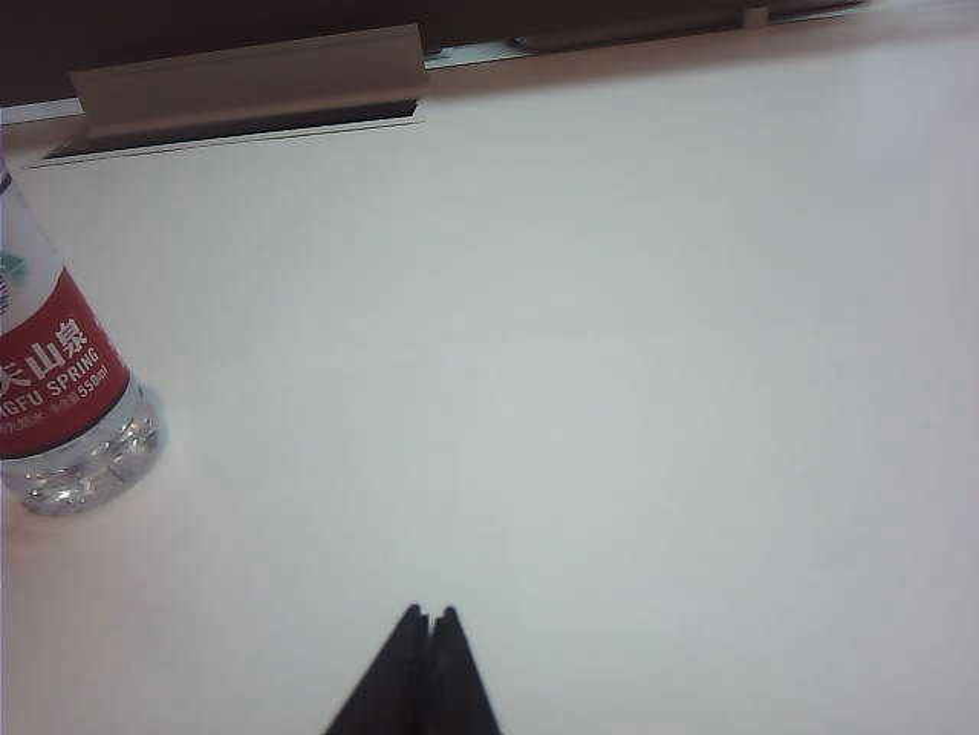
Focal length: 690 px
Question: Need to know: does aligning with the bottle seen at x=61, y=401 require a leftward move of the jaws?
A) No B) Yes
Answer: B)

Question: Give me the range from the camera to the bottle seen at x=61, y=401.
A) 17.1 cm B) 26.0 cm
Answer: B)

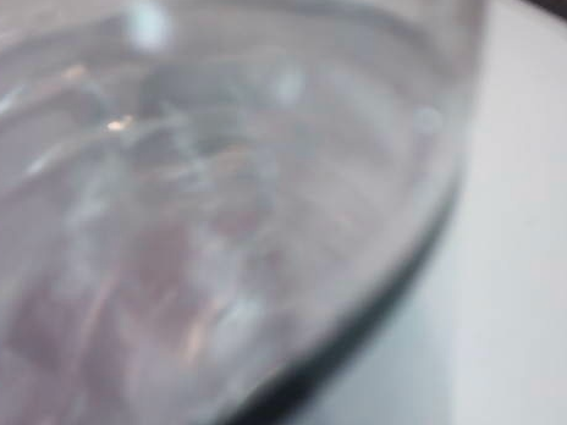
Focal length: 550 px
Question: Need to know: does aligning with the bottle seen at x=188, y=209 require a leftward move of the jaws?
A) Yes B) No
Answer: A)

Question: Give me the range from the camera to the bottle seen at x=188, y=209.
A) 12.8 cm B) 22.8 cm
Answer: B)

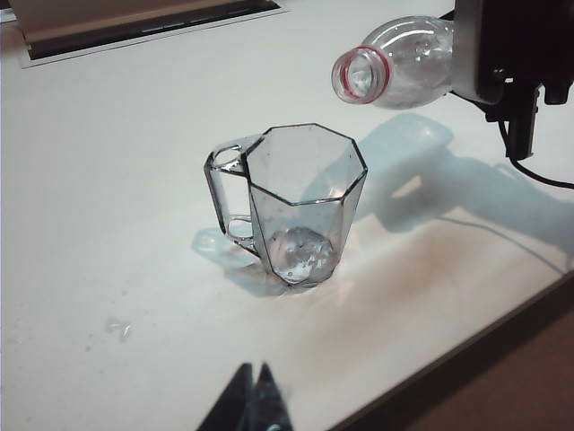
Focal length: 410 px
Question: Need to know: does aligning with the mug require a leftward move of the jaws?
A) No B) Yes
Answer: A)

Question: Give me the range from the camera to the mug.
A) 5.7 cm B) 50.4 cm C) 11.8 cm D) 24.3 cm
Answer: D)

